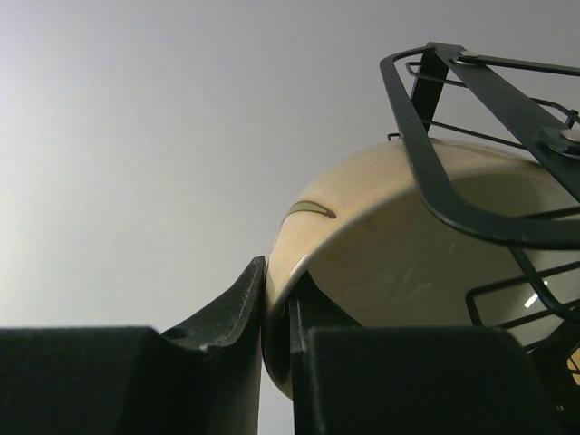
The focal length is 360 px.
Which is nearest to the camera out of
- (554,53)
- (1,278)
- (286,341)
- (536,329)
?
(286,341)

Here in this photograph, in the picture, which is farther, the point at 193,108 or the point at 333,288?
the point at 193,108

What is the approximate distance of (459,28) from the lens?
315 millimetres

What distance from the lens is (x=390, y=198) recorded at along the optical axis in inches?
3.88

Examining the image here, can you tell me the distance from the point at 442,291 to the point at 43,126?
49.8cm

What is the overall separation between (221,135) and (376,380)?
40.7cm

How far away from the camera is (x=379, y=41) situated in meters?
0.329

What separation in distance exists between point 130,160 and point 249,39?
0.221m

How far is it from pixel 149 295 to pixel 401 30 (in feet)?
1.694

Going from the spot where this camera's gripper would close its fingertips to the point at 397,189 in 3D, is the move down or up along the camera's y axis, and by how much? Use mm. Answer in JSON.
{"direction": "up", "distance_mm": 28}

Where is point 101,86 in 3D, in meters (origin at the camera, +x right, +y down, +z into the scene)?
(-0.221, -0.154, 0.408)

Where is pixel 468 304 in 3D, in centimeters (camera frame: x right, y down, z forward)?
(8.4, 4.1, 16.8)

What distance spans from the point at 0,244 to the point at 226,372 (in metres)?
0.645

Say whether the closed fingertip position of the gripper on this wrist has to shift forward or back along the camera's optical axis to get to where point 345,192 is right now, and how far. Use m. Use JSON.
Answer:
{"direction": "back", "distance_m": 0.039}

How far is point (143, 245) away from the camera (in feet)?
1.725

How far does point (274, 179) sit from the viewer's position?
42.8 centimetres

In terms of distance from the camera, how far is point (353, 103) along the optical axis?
36.4 centimetres

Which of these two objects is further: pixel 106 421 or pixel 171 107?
pixel 171 107

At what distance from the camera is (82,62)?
1.309 feet

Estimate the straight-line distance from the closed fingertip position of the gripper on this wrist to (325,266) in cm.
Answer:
2.2

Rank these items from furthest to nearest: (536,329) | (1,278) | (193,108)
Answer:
(1,278)
(193,108)
(536,329)

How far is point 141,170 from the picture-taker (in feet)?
1.507

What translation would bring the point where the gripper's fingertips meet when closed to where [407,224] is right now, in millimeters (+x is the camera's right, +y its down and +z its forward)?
(57, -17, 9)

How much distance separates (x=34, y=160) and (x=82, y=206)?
0.266ft

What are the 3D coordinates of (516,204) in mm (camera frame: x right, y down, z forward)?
(86, -6, 136)

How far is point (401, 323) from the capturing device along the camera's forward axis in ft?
0.572
